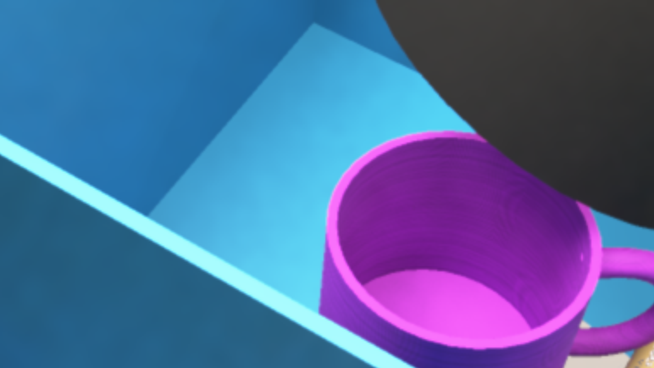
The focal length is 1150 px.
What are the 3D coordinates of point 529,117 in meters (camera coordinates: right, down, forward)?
(0.059, -0.019, 0.340)

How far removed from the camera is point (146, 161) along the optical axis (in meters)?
0.499

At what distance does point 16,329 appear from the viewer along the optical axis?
1.121 ft

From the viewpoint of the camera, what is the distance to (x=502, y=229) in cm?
41.4

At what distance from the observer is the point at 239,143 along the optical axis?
0.569 metres

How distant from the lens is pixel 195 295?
0.896ft

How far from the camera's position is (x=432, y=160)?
0.396 m

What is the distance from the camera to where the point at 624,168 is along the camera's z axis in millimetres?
342

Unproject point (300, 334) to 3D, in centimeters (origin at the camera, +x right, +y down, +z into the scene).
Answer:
(-0.6, 3.4, 26.1)

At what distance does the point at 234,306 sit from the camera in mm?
267

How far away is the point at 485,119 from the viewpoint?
0.347 meters
